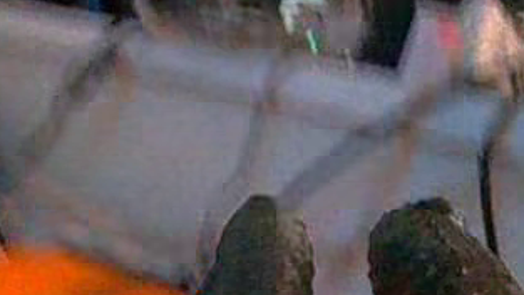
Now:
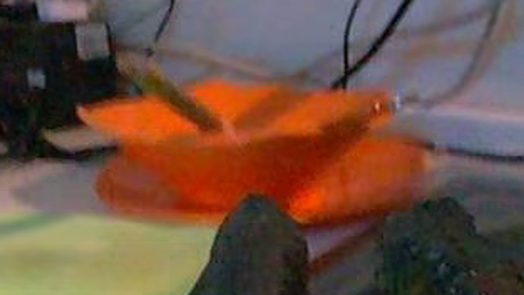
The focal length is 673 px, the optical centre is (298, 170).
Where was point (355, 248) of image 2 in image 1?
out of view
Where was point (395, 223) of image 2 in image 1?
on the gripper
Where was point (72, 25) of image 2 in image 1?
out of view
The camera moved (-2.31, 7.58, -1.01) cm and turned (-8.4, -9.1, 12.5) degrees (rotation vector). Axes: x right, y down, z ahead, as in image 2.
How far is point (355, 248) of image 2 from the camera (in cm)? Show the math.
Match in image 1: out of view, so can't triangulate
Estimated depth ≈ 35.4 cm
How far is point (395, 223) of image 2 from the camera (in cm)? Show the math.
Match in image 1: it moves with the camera, so can't triangulate
Estimated depth ≈ 9.6 cm
